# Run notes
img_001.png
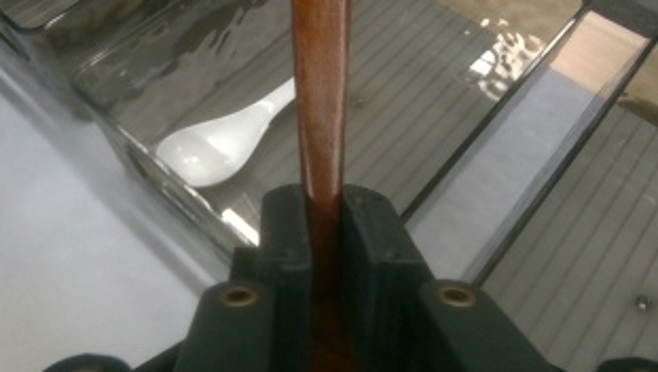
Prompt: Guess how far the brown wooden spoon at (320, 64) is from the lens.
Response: 8.7 centimetres

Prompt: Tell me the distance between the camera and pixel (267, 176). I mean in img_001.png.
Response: 26.3 centimetres

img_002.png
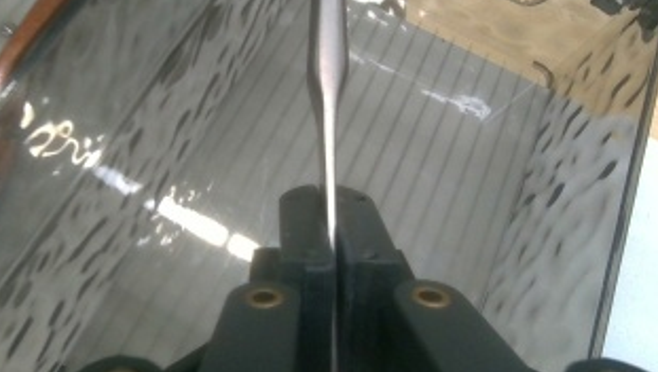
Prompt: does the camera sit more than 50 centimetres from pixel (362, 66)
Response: No

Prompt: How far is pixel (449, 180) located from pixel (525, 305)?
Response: 7.1 centimetres

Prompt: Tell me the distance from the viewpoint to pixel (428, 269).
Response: 21.4 centimetres

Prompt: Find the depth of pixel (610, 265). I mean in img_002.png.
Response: 14.9 centimetres

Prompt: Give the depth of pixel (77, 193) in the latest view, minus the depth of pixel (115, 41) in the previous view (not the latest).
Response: -12.0 centimetres

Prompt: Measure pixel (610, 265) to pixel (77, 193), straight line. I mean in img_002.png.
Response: 16.1 centimetres

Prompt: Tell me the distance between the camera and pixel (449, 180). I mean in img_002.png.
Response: 23.2 centimetres

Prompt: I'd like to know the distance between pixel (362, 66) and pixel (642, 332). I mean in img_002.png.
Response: 18.4 centimetres

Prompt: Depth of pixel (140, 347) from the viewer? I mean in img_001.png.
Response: 21.5 centimetres

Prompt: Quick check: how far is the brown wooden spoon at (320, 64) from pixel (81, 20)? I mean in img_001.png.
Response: 19.2 centimetres

